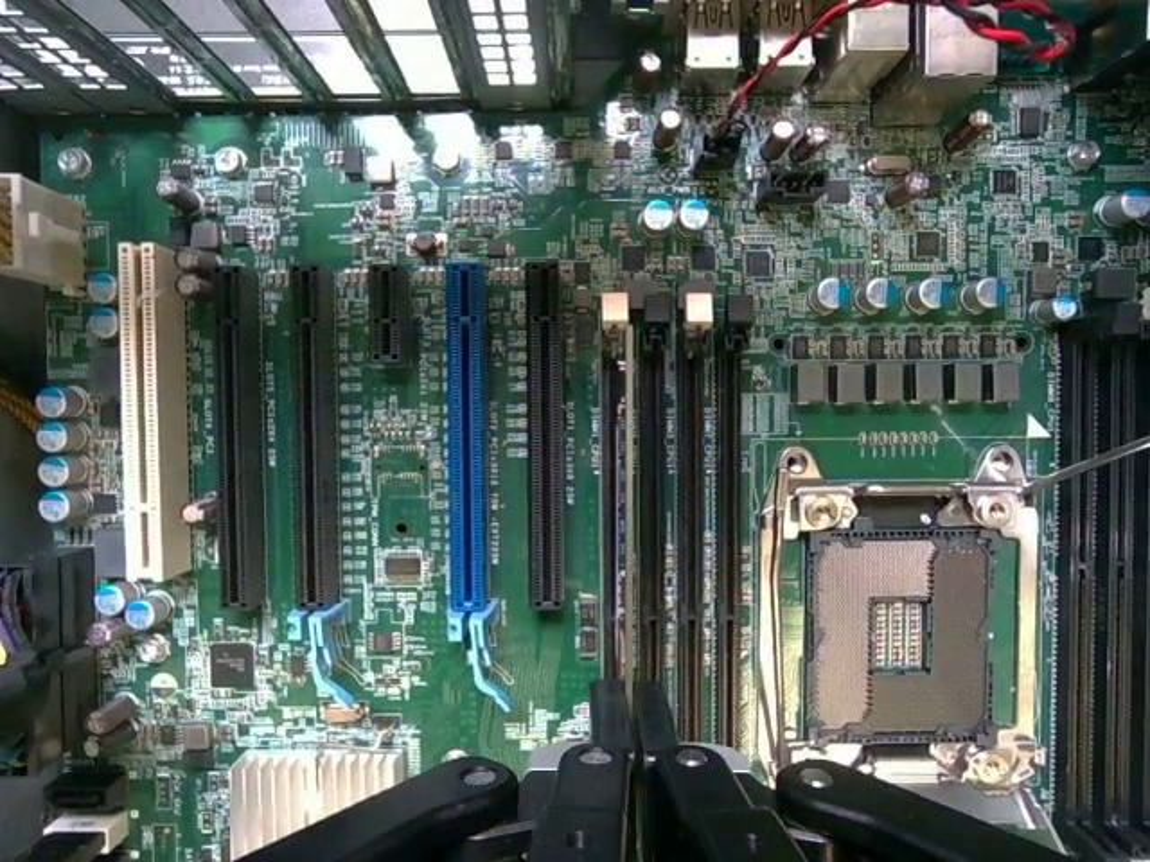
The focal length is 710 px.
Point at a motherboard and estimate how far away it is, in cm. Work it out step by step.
Pixel: (453, 421)
Edge pixels: (43, 478), (1058, 456)
Size in pixels = √((1058 − 43)² + (478 − 456)²) = 1015 px
Actual size ≈ 27.1 cm
Depth = focal length × actual size / size in pixels = 710 × 27.1 / 1015 = 19.0 cm
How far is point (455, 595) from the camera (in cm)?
18.4
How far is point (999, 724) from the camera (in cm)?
19.2
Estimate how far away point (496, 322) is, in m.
0.191
